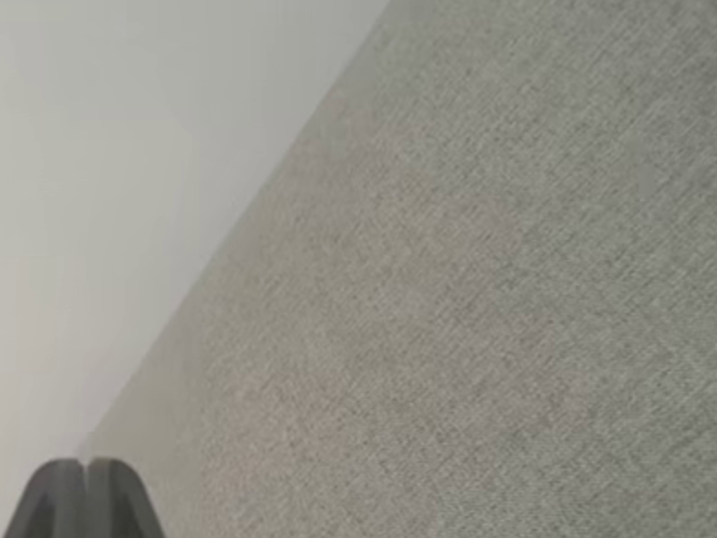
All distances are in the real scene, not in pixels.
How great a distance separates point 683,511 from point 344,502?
0.096 m

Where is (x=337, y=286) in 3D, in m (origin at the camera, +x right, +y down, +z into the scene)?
(-0.008, 0.006, 0.323)

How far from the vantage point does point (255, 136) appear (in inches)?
23.78

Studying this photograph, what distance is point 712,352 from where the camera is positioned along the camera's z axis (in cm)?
20.7

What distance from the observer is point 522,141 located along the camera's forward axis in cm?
28.2

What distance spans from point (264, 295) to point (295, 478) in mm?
98

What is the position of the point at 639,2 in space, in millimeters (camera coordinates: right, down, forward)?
(70, -69, 273)

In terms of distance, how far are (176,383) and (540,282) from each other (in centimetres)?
20.1

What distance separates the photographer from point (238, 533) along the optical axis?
0.301m

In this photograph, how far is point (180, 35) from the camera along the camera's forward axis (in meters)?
0.558

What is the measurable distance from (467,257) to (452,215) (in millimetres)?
20

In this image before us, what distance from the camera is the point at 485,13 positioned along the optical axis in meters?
0.332

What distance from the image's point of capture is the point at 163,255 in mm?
614

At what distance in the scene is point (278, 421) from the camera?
311mm

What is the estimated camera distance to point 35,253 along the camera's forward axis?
0.557 metres

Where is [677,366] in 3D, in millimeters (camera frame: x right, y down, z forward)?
(62, 21, 211)
